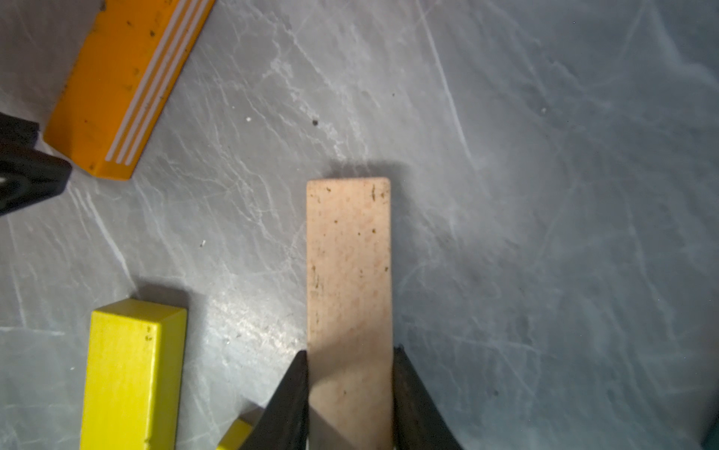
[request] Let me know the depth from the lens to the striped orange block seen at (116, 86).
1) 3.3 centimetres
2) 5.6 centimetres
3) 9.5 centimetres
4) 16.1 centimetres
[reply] 3
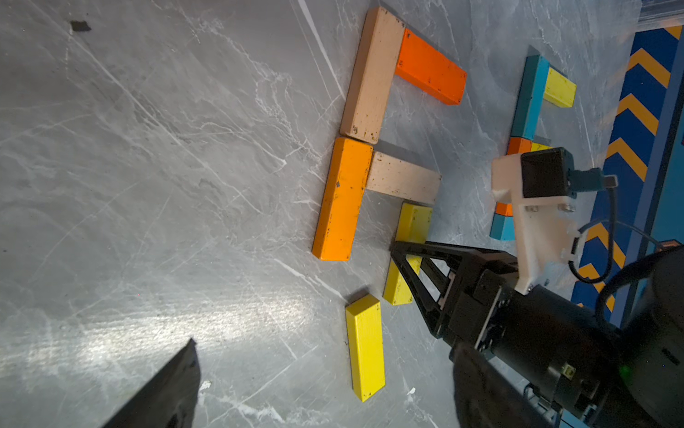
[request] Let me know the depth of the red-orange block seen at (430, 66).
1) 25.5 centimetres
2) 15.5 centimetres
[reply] 1
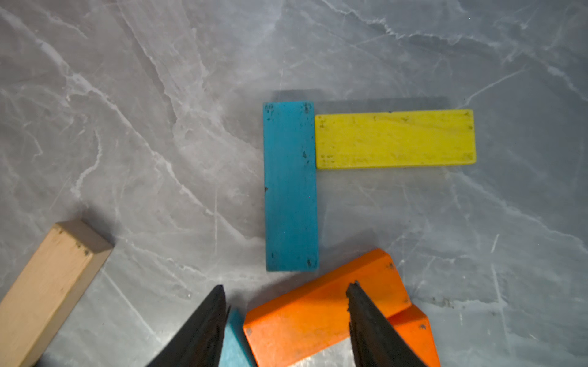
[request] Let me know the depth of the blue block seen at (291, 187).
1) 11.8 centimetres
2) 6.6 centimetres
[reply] 1
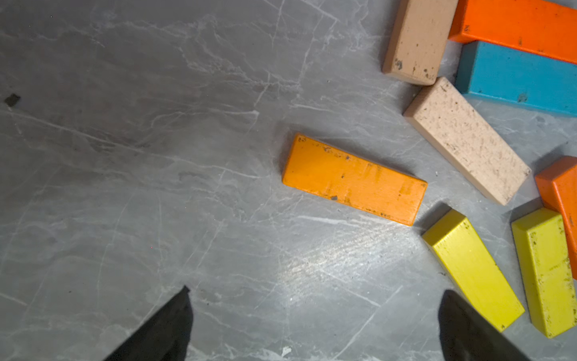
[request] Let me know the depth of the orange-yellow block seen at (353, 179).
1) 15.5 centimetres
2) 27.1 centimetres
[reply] 1
